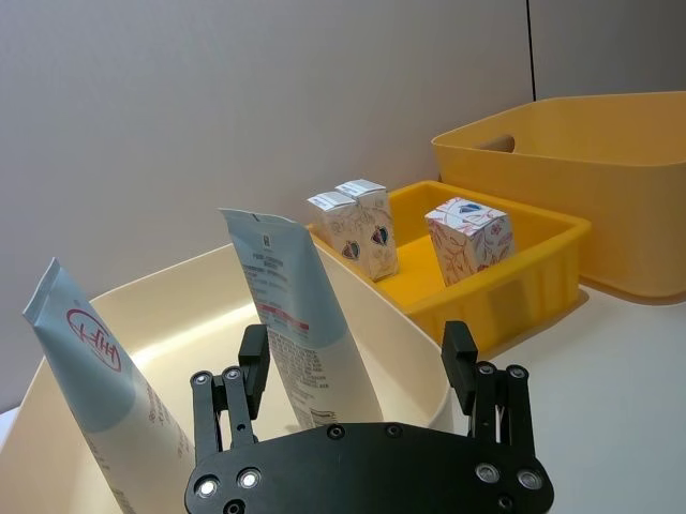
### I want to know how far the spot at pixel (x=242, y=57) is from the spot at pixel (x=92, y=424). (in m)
It comes to 0.361m.

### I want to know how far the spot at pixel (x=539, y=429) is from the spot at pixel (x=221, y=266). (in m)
It comes to 0.345m.

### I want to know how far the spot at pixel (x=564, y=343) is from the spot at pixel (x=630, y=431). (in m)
It comes to 0.081m.

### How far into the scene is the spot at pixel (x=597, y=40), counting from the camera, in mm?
579mm from the camera.

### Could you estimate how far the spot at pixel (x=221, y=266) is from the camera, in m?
0.468m or so.

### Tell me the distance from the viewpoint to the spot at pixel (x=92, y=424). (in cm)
I'd estimate 18.2cm.

